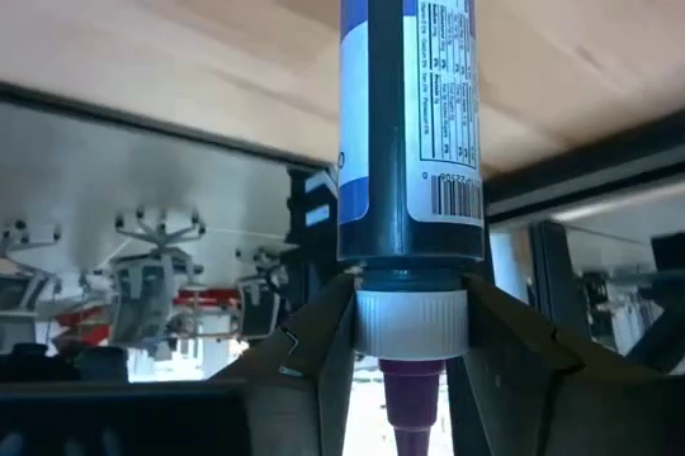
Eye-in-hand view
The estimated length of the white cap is 2.4 centimetres.
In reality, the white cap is 1.3 centimetres wide.
